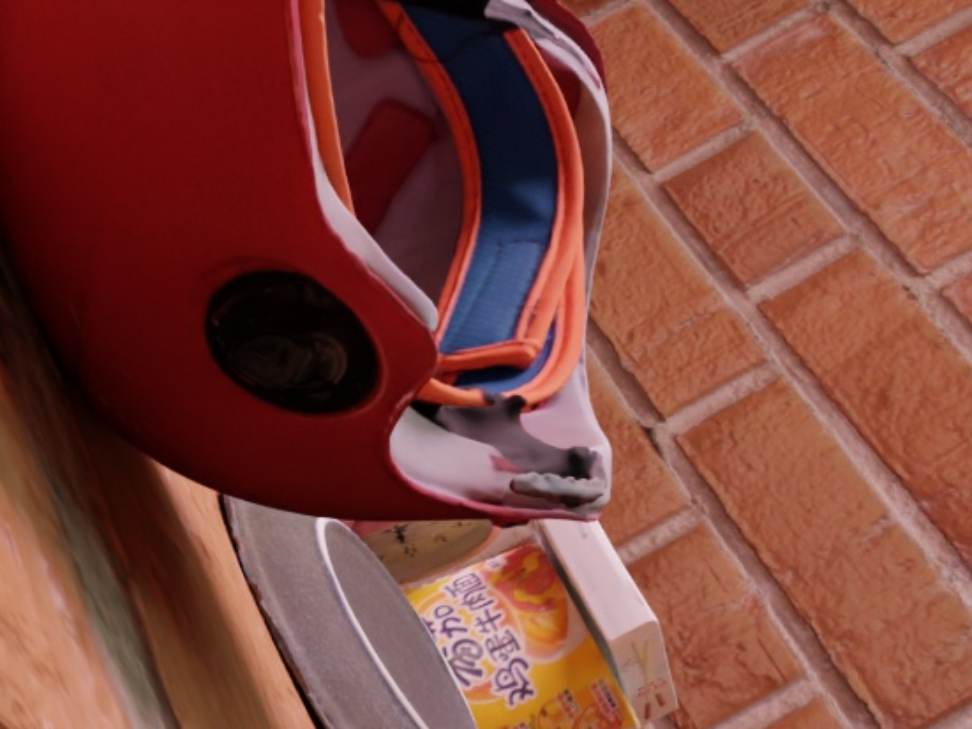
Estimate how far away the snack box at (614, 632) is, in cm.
79.4
